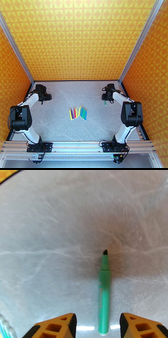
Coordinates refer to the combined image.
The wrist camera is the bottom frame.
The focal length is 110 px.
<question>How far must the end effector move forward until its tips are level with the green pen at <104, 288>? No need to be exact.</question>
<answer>0.04 meters</answer>
